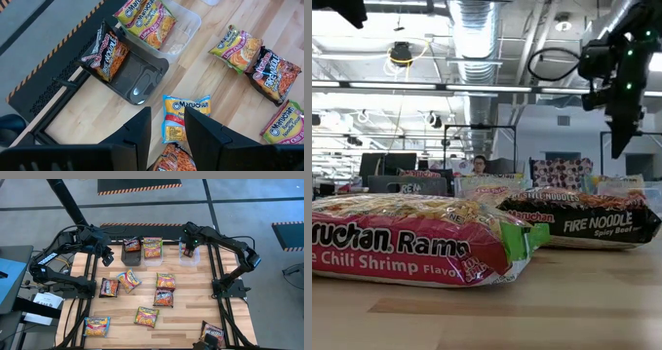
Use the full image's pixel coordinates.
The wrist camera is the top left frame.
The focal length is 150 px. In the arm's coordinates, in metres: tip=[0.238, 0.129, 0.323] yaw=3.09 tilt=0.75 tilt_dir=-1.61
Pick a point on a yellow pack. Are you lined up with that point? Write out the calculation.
Yellow pack: pixel (178, 107)
Where the gripper would land if lowered straight down: (160, 141)
Offset right in the image ≈ 0.047 m
Offset up in the image ≈ 0.079 m
Image right, in the arm's axes = (cos(yaw), sin(yaw)) = (cos(3.09), sin(3.09)) = (-0.999, 0.052)
Image up, in the arm's axes = (-sin(yaw), cos(yaw)) = (-0.052, -0.999)
Move = offset right × image right + offset up × image up = 0.047 × (-0.999, 0.052) + 0.079 × (-0.052, -0.999) = (-0.051, -0.076) m
New position = tip + move = (0.238, 0.129) + (-0.051, -0.076) = (0.187, 0.053) m
Distance to move = √((-0.051)² + (-0.076)²) = 0.092 m
Lined up (within 0.02 m)? 0.092 ≥ 0.02, so no
